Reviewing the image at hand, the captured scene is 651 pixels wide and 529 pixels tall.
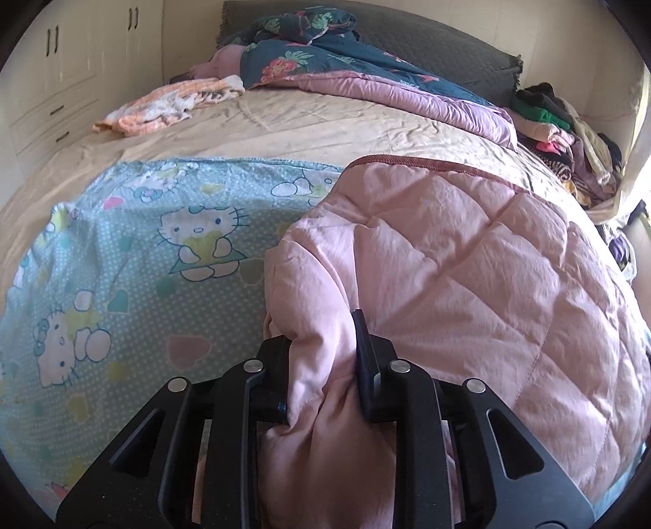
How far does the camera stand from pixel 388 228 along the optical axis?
0.150m

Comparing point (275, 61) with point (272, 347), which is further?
point (275, 61)

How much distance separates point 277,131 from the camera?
45.7 cm

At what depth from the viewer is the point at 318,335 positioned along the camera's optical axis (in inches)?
3.31

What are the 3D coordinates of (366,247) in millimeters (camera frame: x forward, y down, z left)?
(140, -7, -23)

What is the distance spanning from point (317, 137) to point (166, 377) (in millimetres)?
456

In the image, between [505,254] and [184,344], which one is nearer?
[505,254]

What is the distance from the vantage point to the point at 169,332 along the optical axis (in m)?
0.158

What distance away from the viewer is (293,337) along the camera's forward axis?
3.49 inches

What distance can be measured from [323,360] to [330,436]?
28 millimetres

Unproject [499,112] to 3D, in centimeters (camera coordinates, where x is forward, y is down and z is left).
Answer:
(78.8, -66.9, -79.2)

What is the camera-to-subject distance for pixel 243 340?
0.164 meters

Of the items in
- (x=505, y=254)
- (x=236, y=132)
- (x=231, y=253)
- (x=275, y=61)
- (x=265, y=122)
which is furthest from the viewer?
(x=275, y=61)

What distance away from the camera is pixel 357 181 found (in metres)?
0.179

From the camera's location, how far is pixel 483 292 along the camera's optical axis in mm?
128

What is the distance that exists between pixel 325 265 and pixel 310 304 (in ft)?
0.095

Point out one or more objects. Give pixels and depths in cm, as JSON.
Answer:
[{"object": "beige bed sheet", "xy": [284, 126], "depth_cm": 48.5}, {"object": "pink quilted blanket", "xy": [467, 265], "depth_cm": 13.9}, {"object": "orange-white cloth", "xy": [171, 101], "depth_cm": 53.0}]

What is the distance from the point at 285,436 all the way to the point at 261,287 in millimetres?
142
